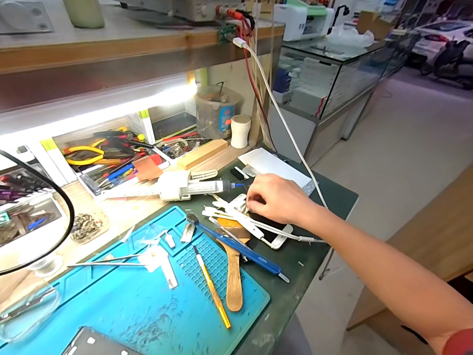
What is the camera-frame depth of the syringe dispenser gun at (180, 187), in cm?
44.6
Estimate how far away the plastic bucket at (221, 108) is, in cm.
60.9
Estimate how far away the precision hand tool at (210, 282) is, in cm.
32.5
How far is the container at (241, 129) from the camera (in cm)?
59.4
